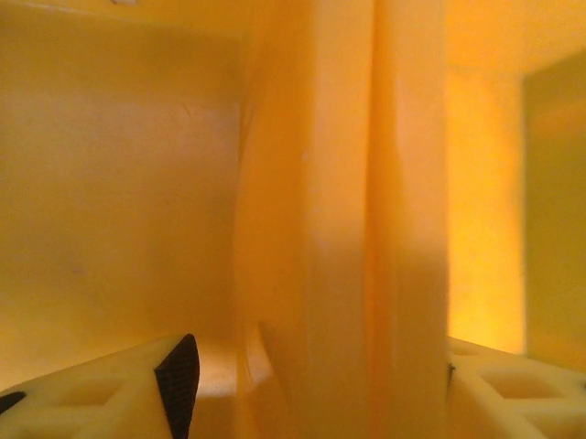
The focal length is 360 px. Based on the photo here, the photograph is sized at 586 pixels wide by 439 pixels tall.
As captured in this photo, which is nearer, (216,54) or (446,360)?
(446,360)

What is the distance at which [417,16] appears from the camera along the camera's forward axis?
0.061 meters

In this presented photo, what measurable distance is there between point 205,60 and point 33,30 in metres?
0.049

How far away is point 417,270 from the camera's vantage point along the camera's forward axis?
6.0 centimetres

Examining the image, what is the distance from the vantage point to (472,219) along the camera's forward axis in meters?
0.144

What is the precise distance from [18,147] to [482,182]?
6.43 inches

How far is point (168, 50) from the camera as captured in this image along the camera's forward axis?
0.112 m

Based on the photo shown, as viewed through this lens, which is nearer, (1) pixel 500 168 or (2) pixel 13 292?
(2) pixel 13 292

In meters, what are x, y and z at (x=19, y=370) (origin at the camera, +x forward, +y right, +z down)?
(0.102, -0.080, 0.044)

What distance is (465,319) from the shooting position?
0.467 ft

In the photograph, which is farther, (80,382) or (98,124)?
(98,124)

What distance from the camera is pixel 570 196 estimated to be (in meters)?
0.138

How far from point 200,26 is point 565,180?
0.147 metres

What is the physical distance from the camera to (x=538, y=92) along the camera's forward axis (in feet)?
0.487

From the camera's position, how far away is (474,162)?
14.5 centimetres

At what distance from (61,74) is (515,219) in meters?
0.174

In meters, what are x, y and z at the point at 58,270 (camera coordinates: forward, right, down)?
(0.105, -0.071, 0.015)

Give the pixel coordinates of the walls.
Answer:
[366, 230]
